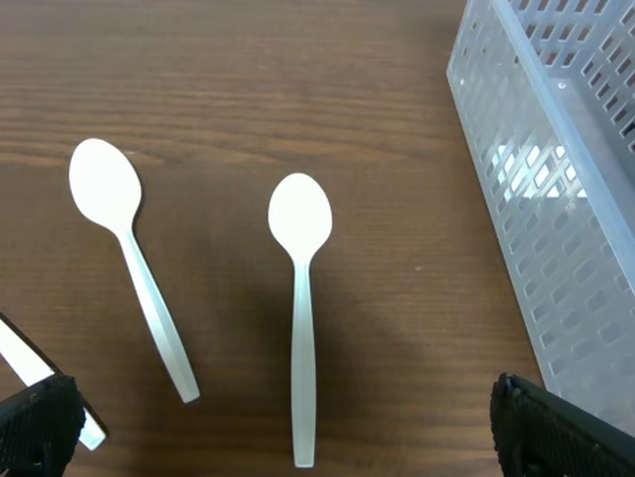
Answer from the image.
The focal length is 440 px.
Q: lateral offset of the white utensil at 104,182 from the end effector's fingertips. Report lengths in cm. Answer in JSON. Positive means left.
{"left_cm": 10.4}
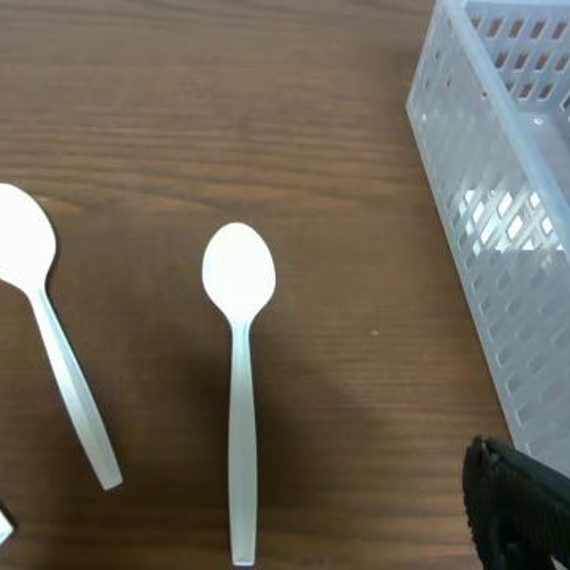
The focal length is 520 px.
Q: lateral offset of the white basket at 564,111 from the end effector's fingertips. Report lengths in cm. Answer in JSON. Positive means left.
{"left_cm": -23.2}
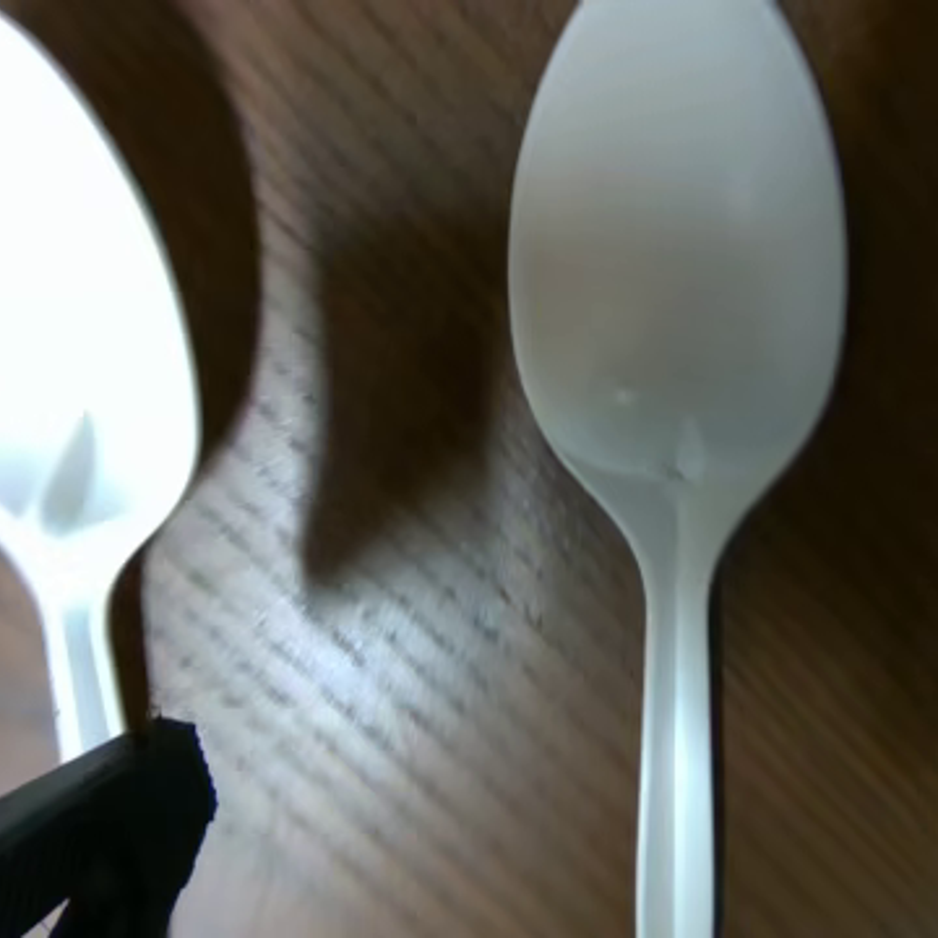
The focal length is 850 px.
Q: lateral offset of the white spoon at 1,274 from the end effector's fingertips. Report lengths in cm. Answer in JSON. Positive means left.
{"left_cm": 6.6}
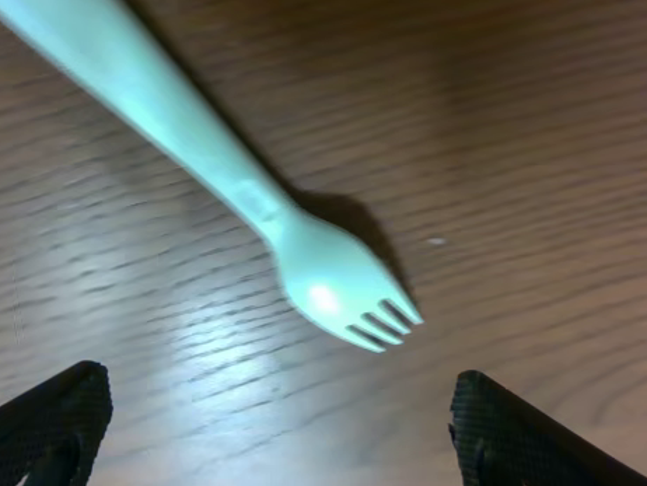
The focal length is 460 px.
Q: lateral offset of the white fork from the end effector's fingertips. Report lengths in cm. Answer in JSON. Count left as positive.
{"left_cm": 4.5}
